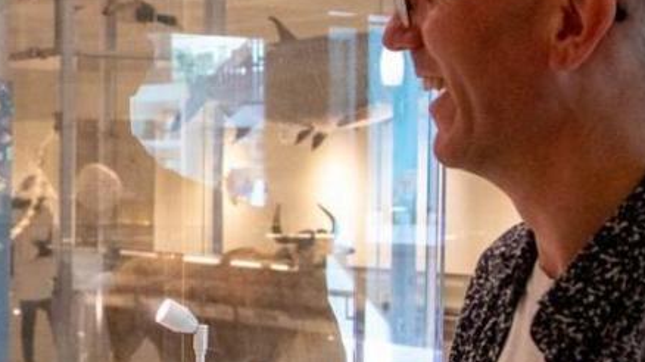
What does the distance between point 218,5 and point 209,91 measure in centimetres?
30

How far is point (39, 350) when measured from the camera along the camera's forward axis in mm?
5964

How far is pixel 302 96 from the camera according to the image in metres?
6.01

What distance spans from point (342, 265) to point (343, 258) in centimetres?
3

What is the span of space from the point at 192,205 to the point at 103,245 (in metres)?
0.34

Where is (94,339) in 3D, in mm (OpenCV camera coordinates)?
(-785, 547, 6097)

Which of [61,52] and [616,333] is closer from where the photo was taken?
[616,333]

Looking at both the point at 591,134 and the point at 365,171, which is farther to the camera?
the point at 365,171

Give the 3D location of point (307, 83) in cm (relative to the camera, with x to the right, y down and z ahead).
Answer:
(-5, -33, 602)

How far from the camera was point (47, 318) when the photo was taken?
5.95m

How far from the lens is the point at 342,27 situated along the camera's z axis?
19.8ft

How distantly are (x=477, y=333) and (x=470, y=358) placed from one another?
0.03 metres

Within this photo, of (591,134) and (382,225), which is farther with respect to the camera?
(382,225)

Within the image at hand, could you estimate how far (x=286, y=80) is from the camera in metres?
6.01

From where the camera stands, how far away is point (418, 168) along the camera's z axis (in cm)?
605

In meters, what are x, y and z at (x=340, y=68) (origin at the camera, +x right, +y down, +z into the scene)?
(0.06, -0.38, 6.03)

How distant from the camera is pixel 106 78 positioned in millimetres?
6103

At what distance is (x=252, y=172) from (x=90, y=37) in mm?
753

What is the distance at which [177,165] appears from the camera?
602 cm

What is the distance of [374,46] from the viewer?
238 inches

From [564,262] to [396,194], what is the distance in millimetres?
4529
